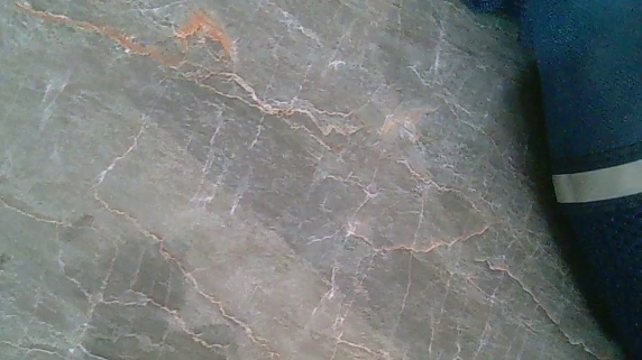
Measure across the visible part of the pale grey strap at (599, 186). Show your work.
Actual size ≈ 1.0 cm
Opposite edges: (597, 169), (602, 200)
Size in the image = √((602 - 597)² + (200 - 169)²) = 31 px
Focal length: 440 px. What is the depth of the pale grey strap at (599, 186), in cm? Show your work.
Depth = focal length · actual size / size in the image = 440 · 1.0 / 31 = 14.2 cm
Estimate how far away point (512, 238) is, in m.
0.17
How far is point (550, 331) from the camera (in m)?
0.17
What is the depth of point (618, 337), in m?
0.18
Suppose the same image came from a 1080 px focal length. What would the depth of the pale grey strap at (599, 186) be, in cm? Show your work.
Depth = focal length · actual size / size in the image = 1080 · 1.0 / 31 = 34.8 cm
